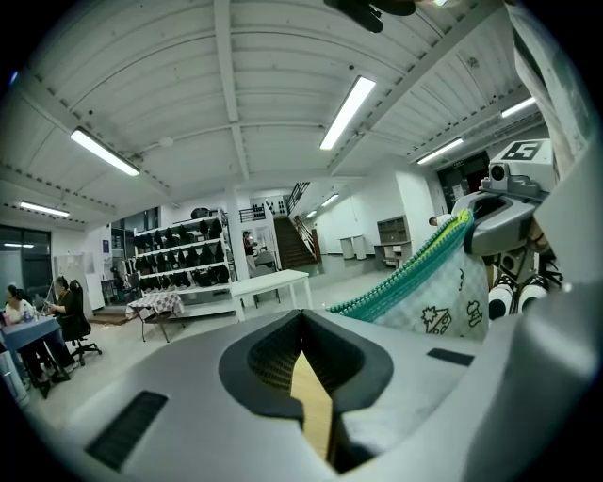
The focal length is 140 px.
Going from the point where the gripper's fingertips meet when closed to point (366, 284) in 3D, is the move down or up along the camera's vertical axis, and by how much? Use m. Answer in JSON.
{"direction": "down", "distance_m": 0.850}

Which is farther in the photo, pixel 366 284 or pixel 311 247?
pixel 311 247

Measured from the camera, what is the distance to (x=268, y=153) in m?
2.50

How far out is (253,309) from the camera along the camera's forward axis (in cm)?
261.8

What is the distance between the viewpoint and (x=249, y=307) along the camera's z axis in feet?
8.94

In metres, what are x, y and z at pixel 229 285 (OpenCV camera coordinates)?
(-1.277, 0.810, 2.366)

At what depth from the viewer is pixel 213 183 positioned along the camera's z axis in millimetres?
2828

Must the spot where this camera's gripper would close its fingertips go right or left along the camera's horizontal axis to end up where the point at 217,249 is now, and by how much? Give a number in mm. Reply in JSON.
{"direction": "left", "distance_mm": 1511}

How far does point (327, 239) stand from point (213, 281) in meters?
5.05

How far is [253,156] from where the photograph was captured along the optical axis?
8.142ft

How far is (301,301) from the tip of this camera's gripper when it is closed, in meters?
2.71

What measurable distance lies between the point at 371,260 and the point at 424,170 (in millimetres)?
3253

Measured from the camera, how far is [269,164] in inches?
113.36

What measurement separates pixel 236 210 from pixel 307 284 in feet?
7.72

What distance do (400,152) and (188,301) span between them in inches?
252.79

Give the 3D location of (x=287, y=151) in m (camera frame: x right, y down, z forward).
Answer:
(-0.240, -1.791, 2.540)

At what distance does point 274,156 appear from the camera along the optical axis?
263.4 cm

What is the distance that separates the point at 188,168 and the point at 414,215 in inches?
202.51

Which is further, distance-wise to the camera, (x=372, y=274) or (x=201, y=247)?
(x=372, y=274)

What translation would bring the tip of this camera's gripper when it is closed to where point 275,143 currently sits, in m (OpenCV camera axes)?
(-0.445, -1.812, 2.135)

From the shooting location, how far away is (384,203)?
3406mm

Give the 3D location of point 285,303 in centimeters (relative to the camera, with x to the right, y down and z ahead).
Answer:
(-29.6, 123.9, 267.3)

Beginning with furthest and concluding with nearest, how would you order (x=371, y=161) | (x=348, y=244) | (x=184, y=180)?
(x=348, y=244) > (x=371, y=161) > (x=184, y=180)

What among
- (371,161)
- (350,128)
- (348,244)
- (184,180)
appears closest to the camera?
(350,128)

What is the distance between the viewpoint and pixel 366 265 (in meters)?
3.68

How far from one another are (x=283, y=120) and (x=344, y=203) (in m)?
3.83
